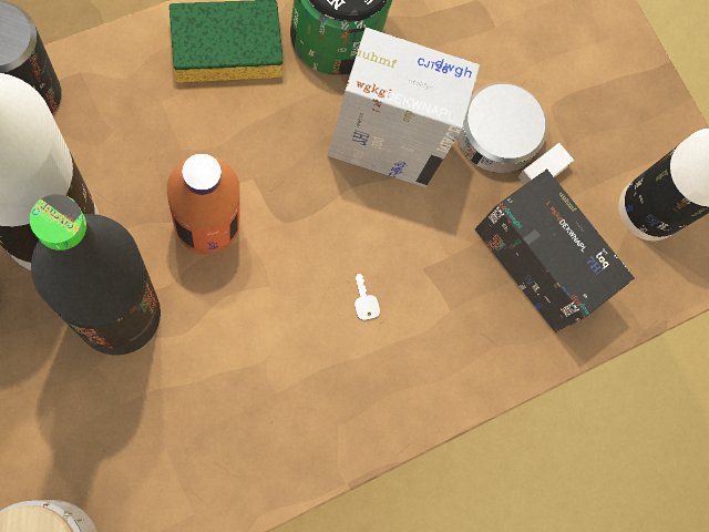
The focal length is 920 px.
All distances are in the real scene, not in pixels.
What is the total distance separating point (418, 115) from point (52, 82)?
0.337 metres

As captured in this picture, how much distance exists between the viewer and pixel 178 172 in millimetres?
757

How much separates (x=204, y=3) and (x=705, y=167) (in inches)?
18.98

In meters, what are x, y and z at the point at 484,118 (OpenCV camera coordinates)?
(0.126, -0.143, 0.890)

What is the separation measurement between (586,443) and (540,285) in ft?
2.845

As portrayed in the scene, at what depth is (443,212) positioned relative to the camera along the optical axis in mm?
899

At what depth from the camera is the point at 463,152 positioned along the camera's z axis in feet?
2.992

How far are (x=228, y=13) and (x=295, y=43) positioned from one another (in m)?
0.070

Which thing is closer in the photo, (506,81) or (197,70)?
(197,70)

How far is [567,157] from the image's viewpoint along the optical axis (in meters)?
0.906

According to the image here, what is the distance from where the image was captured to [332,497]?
82.1 cm

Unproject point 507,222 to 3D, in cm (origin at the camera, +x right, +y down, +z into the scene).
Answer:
(13.7, -3.9, 82.3)

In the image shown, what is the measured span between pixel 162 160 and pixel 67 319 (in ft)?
0.803

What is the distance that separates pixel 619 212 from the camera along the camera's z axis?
92.1 centimetres

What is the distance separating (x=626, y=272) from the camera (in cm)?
82.4

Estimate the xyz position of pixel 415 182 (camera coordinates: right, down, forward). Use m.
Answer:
(0.060, -0.081, 0.896)

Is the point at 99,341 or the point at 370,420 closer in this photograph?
the point at 99,341

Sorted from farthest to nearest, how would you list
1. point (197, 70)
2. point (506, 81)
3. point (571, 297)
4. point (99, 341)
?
point (506, 81) → point (197, 70) → point (571, 297) → point (99, 341)

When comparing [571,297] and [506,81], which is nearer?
[571,297]

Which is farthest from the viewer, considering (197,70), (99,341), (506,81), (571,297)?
(506,81)

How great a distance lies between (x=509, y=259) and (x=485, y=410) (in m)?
0.143

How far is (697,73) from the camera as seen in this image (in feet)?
6.013

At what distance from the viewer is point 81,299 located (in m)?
0.631
